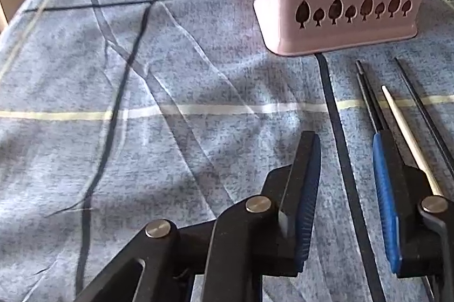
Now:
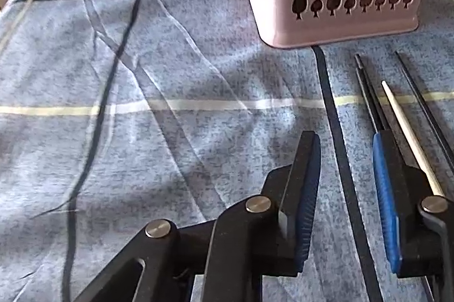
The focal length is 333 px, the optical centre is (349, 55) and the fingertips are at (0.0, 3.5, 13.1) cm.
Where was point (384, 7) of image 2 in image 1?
[384, 15]
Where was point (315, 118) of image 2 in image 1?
[319, 121]
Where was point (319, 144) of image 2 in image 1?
[320, 145]
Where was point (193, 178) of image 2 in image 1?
[203, 177]
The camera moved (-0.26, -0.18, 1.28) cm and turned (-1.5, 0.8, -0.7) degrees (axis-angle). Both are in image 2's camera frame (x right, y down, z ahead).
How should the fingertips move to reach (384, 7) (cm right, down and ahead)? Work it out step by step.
Same point in image 1: (384, 15)
Lens distortion: small
Corrected for the turn = (384, 15) rotated by (1.5, -0.8, 0.7) degrees = (380, 7)
Shift in x = 380 − 384 = -4 px, too small to triangulate
Estimated depth ≈ 28.2 cm
Right of the camera = (x − centre x) × depth / focal length = (384 − 349) × 28.2 / 333 = 3.0 cm
Down from the camera = (y − centre y) × depth / focal length = (7 − 55) × 28.2 / 333 = -4.1 cm
Offset = (right, down, depth) − fingertips = (3.0, -4.1, 28.2) − (0.0, 3.5, 13.1) = (3.0, -7.6, 15.1) cm
If I closed now, would that point be between the fingertips? no
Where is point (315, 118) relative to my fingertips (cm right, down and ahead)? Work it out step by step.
Same point in image 1: (319, 121)
Lens distortion: small
Corrected for the turn = (319, 121) rotated by (1.5, -0.8, 0.7) degrees = (314, 112)
Shift in y = 112 − 118 = -6 px, too small to triangulate
Estimated depth ≈ 21.3 cm
Right of the camera = (x − centre x) × depth / focal length = (315 − 349) × 21.3 / 333 = -2.2 cm
Down from the camera = (y − centre y) × depth / focal length = (118 − 55) × 21.3 / 333 = 4.0 cm
Offset = (right, down, depth) − fingertips = (-2.2, 4.0, 21.3) − (0.0, 3.5, 13.1) = (-2.2, 0.5, 8.2) cm
If I closed now, would that point be between the fingertips? no
